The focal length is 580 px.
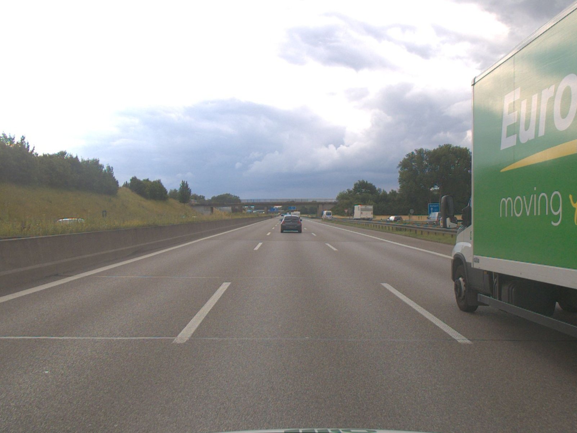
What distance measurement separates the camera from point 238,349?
21.6 ft

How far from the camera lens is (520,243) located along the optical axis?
21.4 ft

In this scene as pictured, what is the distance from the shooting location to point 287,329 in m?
7.75

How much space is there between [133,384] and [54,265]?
385 inches

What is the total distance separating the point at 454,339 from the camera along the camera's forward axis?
715cm

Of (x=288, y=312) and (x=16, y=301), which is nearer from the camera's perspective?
(x=288, y=312)

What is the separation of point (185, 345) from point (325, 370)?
1839 millimetres

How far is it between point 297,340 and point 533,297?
2.85 meters

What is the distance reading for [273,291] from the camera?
37.7 feet

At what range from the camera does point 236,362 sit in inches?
236

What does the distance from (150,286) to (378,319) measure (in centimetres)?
549

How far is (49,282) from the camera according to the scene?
42.4ft

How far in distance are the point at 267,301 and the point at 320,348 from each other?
3606 millimetres

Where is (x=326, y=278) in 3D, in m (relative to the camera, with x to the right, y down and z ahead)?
(0.92, 1.40, 13.89)

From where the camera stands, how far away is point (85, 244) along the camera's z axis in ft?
54.4

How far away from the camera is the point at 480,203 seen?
26.0ft

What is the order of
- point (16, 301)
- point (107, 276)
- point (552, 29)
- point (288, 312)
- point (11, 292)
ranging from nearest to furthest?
point (552, 29)
point (288, 312)
point (16, 301)
point (11, 292)
point (107, 276)

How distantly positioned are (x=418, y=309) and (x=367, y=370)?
3917mm

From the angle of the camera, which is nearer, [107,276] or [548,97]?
[548,97]

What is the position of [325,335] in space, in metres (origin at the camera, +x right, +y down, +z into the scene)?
(0.47, 1.45, 7.43)

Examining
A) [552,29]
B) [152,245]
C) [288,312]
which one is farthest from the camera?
[152,245]

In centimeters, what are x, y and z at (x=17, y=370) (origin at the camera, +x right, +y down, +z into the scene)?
(-267, 144, 578)

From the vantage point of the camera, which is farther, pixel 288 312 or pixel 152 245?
pixel 152 245
